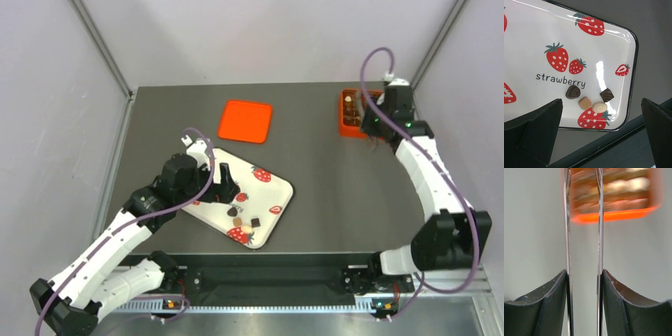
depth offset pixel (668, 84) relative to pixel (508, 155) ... 331 mm
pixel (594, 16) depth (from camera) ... 324 mm
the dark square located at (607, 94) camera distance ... 332 mm
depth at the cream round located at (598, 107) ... 322 mm
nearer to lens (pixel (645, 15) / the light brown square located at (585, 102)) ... The light brown square located at (585, 102)
